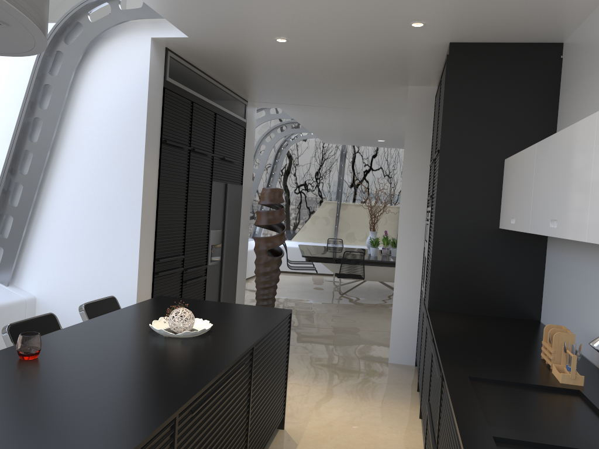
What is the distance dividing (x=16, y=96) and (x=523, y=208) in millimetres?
4000

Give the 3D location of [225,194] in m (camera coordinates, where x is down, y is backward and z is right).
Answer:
(-0.35, -6.19, -0.88)

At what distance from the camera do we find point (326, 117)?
7.60m

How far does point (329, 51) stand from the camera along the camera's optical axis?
171 inches

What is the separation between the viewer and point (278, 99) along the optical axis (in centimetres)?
651

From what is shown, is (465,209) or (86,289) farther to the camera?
(86,289)

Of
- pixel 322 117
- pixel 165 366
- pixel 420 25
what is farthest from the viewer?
pixel 322 117

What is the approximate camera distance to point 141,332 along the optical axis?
2.77 metres

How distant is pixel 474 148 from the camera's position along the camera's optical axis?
3.90 meters

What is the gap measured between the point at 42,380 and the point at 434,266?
2.85 meters

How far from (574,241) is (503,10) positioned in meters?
1.52

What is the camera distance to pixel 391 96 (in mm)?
5924

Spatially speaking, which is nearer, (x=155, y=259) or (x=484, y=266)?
(x=484, y=266)

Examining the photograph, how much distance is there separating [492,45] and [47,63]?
11.9ft

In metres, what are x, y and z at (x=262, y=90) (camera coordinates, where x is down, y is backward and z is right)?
(-1.56, -6.06, -0.43)

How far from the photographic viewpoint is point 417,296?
5397 millimetres

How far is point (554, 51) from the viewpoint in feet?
12.4

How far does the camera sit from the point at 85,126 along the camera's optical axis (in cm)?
446

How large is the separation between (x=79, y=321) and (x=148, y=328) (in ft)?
6.53

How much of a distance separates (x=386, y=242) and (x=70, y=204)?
658 centimetres

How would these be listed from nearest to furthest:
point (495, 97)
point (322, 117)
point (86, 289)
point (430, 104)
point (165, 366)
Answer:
point (165, 366) → point (495, 97) → point (86, 289) → point (430, 104) → point (322, 117)

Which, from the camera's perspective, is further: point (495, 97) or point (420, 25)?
point (495, 97)

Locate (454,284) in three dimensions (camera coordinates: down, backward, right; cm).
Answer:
(46, -395, 118)
